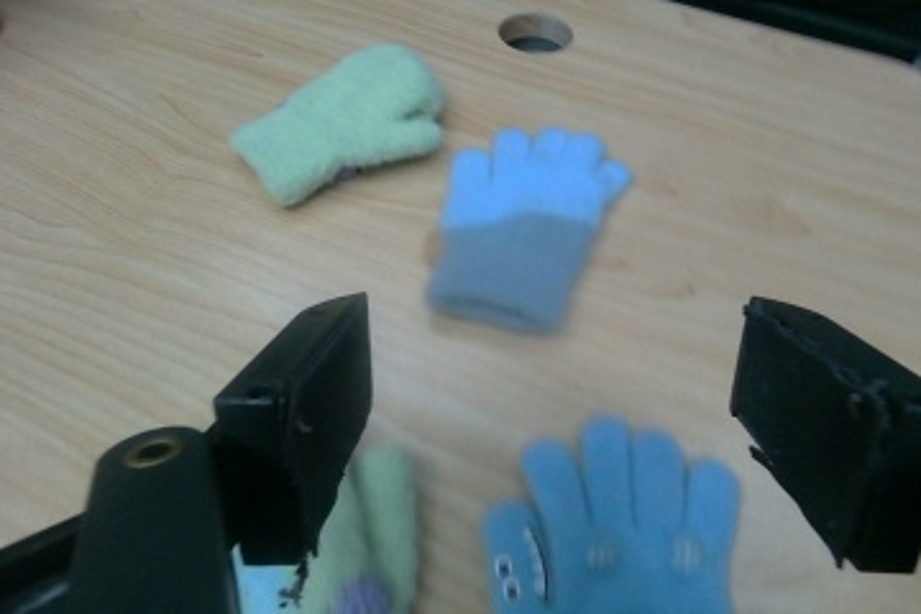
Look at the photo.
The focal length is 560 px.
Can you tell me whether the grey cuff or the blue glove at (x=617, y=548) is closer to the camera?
the blue glove

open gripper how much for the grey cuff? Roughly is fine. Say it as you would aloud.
six centimetres

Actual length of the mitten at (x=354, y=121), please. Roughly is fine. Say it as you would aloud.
ten centimetres

